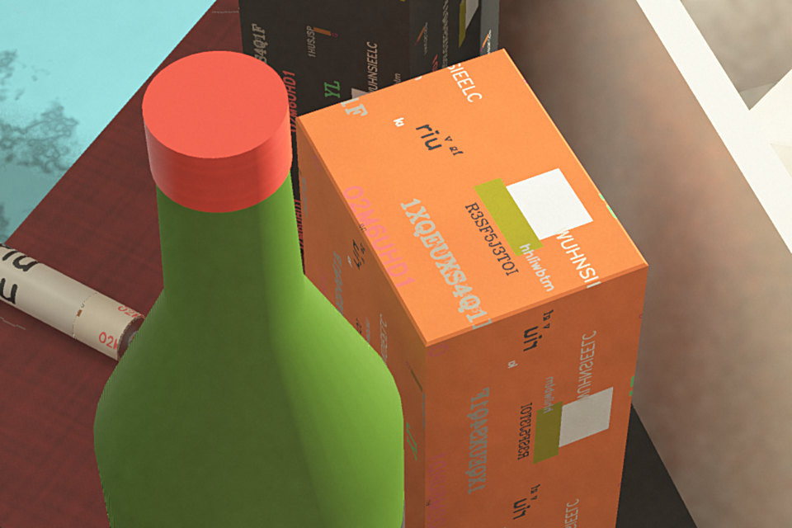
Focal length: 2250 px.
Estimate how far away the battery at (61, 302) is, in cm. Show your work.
Real size ≈ 1.8 cm
Edge pixels: (50, 324), (73, 280)
Size in pixels = √((73 - 50)² + (324 - 280)²) = 50 px
Depth = focal length × real size / size in pixels = 2250 × 1.8 / 50 = 81.0 cm
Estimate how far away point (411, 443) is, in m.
0.644
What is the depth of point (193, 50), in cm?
89.4
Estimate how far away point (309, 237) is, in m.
0.678
